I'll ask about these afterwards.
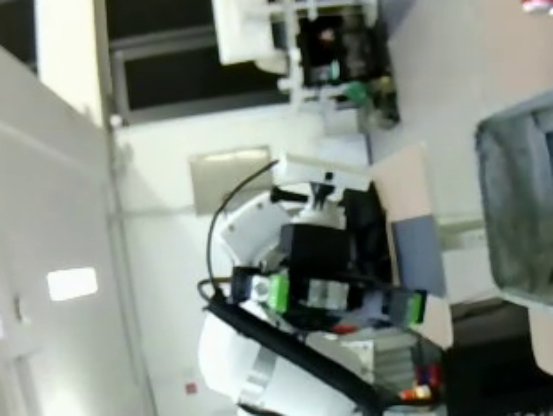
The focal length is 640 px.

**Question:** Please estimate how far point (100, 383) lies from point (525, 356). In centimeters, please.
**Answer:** 333 cm

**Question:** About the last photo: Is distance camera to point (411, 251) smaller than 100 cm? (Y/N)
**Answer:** N

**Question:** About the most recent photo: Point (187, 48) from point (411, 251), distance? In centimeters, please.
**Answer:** 423 cm

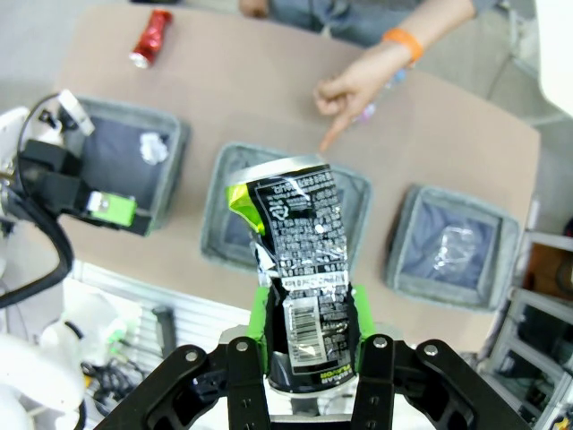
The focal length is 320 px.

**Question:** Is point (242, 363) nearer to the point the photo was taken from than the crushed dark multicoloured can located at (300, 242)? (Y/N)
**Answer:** Y

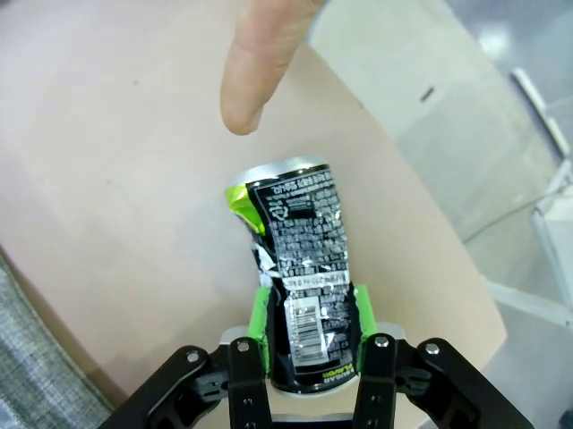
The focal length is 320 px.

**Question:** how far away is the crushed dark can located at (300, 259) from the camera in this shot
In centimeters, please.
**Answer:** 14 cm

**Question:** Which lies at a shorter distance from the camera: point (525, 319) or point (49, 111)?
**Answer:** point (49, 111)

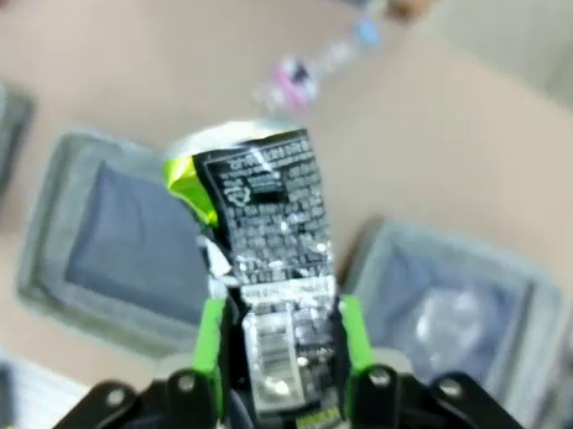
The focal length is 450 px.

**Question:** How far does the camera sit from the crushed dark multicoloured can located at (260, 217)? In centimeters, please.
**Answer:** 13 cm

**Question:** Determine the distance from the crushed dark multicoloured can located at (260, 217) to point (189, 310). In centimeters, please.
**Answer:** 44 cm

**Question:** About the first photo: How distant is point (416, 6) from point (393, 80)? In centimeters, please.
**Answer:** 86 cm

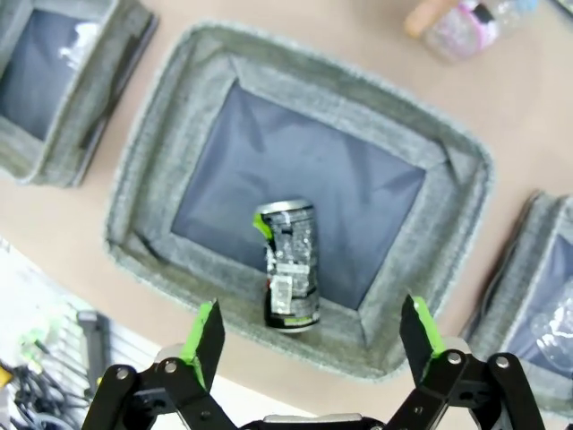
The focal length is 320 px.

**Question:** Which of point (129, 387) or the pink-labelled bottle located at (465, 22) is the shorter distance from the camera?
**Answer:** point (129, 387)

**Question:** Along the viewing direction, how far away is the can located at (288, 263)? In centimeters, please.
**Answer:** 27 cm

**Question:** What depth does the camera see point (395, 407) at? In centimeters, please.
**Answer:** 33 cm

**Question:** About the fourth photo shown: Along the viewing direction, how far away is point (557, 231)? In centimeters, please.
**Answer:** 59 cm

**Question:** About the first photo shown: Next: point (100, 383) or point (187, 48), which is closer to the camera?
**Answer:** point (100, 383)

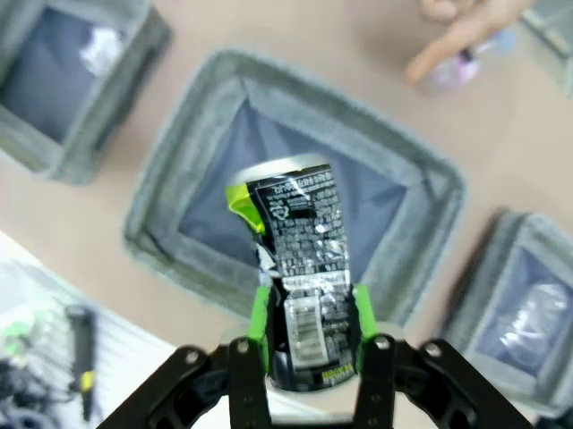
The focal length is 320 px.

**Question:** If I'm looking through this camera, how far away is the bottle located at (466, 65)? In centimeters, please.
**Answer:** 30 cm

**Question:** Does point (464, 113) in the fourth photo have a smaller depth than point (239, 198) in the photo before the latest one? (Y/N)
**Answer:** N

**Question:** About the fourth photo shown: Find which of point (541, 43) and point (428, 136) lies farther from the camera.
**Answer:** point (541, 43)

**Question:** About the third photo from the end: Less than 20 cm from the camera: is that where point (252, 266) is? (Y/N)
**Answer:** Y

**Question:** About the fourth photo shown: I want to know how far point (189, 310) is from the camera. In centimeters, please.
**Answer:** 54 cm

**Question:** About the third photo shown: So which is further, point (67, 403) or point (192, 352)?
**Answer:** point (67, 403)

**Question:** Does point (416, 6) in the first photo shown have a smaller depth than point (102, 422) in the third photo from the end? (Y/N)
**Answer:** N

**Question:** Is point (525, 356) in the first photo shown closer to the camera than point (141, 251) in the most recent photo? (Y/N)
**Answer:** N

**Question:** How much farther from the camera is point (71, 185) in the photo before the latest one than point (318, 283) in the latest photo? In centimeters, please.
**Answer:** 18 cm

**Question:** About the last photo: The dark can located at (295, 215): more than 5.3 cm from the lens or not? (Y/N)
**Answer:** Y

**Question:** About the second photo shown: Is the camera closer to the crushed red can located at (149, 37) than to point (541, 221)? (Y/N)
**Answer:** Y

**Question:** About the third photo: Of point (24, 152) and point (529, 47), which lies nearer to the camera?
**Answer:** point (24, 152)

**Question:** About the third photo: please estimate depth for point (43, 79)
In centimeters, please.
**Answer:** 17 cm

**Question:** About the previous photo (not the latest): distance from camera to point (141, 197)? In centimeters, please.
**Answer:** 28 cm

